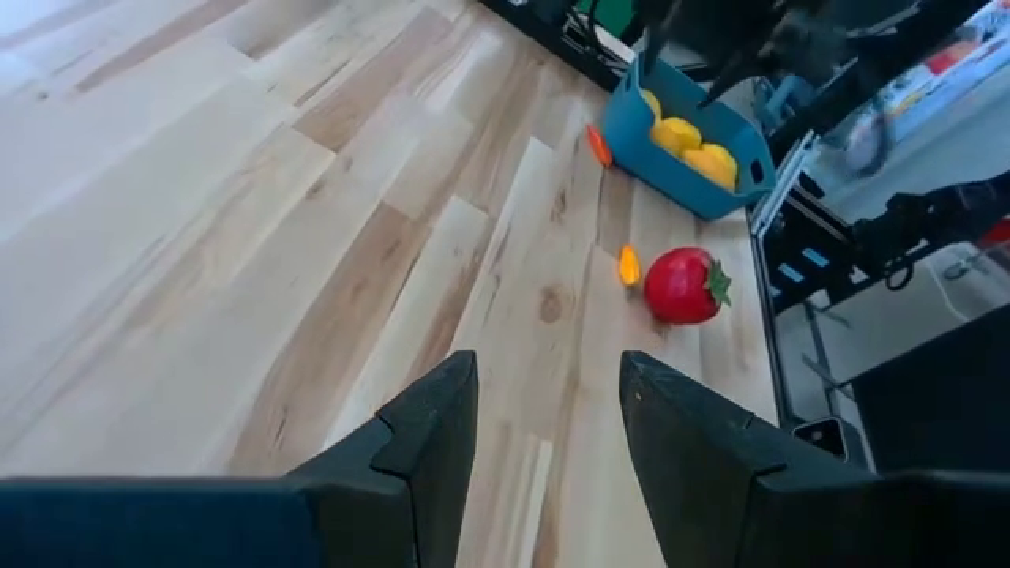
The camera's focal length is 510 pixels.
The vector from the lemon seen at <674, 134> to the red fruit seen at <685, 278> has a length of 24.6 cm.
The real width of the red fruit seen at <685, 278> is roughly 6.8 cm.
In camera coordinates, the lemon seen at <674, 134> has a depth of 59.4 cm.
